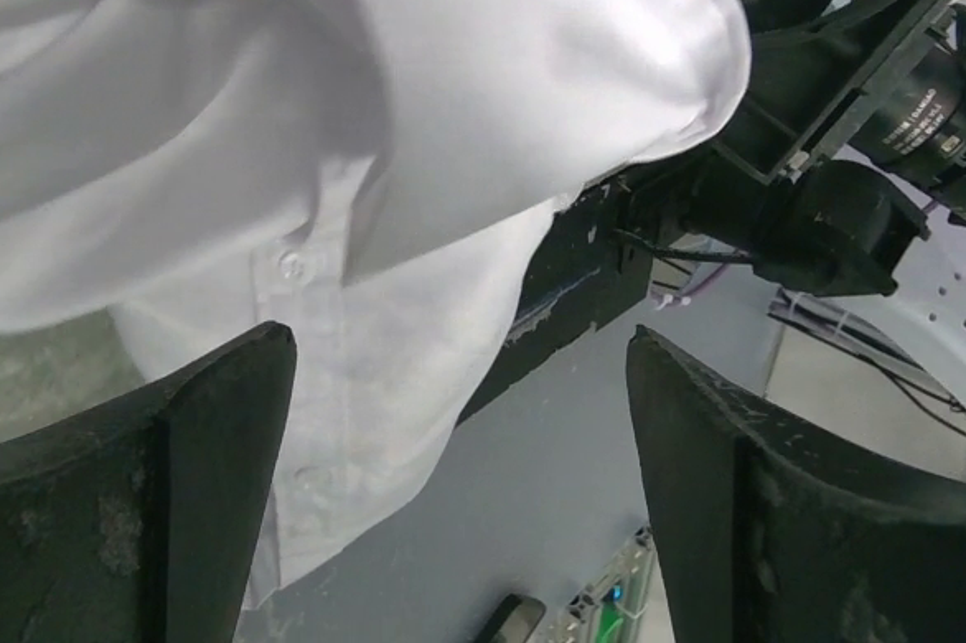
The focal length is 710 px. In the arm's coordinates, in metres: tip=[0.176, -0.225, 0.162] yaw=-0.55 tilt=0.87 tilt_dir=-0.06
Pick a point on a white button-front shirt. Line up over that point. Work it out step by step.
White button-front shirt: at (213, 93)
Where the gripper would land: (144, 148)
Offset right in the image ≈ -0.012 m, ignoring height (the point only appears right of the landing spot because of the viewpoint)
Offset up in the image ≈ 0.041 m
Image right, in the arm's axes = (cos(yaw), sin(yaw)) = (cos(-0.55), sin(-0.55)) = (0.853, -0.523)
Image up, in the arm's axes = (-sin(yaw), cos(yaw)) = (0.523, 0.853)
Move = offset right × image right + offset up × image up = -0.012 × (0.853, -0.523) + 0.041 × (0.523, 0.853) = (0.011, 0.041) m
Target = tip + move = (0.176, -0.225) + (0.011, 0.041) = (0.187, -0.184) m
Distance to move = √(0.011² + 0.041²) = 0.042 m
Lined up to begin with (within 0.02 m)? 0.042 ≥ 0.02, so no
